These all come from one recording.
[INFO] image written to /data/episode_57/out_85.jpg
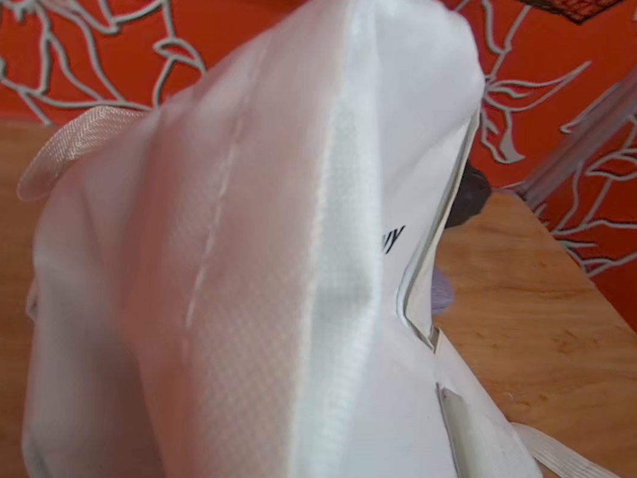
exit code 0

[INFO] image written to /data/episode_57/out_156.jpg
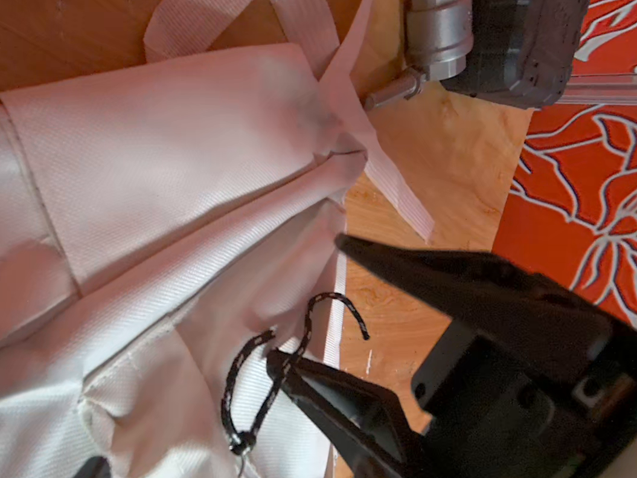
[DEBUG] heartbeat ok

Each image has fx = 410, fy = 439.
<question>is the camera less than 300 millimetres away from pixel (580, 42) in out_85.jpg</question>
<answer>No</answer>
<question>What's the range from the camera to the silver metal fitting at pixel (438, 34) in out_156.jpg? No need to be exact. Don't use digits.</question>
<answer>Three hundred twenty-nine millimetres</answer>
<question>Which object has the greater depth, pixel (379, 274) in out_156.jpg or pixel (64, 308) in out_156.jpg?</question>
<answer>Pixel (379, 274) in out_156.jpg</answer>
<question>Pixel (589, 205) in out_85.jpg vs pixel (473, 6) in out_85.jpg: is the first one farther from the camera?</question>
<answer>Yes</answer>
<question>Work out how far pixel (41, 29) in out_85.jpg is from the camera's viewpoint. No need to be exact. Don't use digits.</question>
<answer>Three hundred seventy-eight millimetres</answer>
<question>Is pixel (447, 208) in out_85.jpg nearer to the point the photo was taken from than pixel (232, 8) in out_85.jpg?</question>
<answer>Yes</answer>
